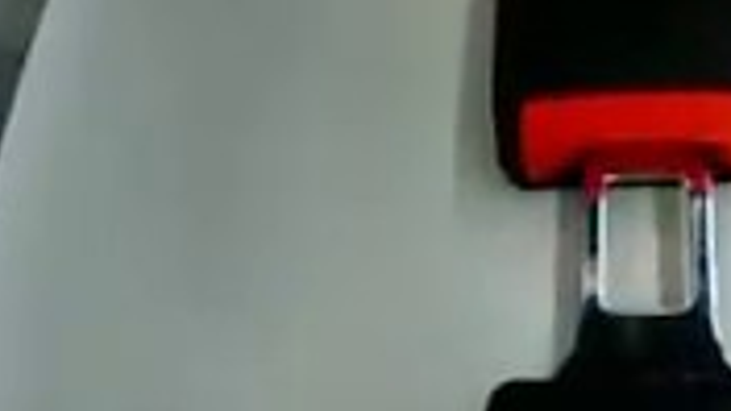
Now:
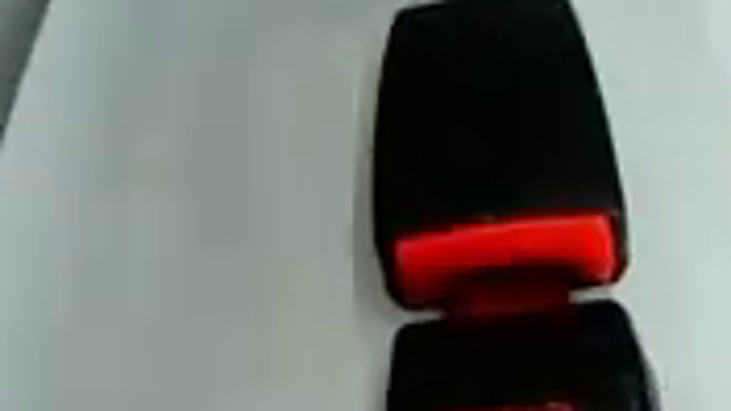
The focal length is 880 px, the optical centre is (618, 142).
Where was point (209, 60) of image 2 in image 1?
out of view
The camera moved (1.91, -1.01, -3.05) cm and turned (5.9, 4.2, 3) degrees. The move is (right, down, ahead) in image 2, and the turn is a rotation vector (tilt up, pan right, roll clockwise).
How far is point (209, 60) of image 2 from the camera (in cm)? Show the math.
Match in image 1: out of view, so can't triangulate
Depth by eye ≈ 22.4 cm
